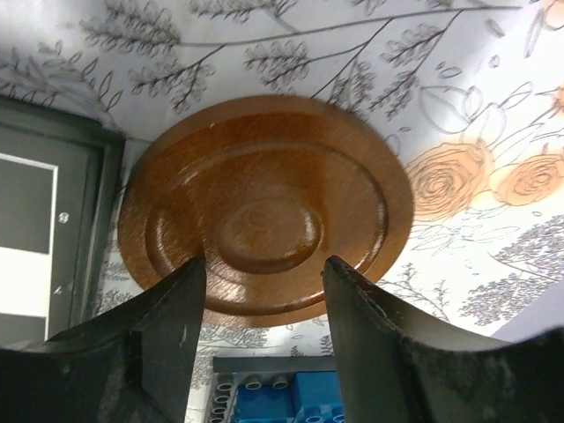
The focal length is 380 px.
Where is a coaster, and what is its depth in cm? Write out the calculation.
Location: (269, 187)
Endpoints: (121, 211), (412, 211)
Apparent size = 412 - 121 = 291 px
True size ≈ 10.4 cm
Depth = focal length · true size / apparent size = 380 · 10.4 / 291 = 13.6 cm
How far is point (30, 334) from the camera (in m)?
0.15
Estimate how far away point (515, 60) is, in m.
0.12
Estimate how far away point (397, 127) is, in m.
0.13
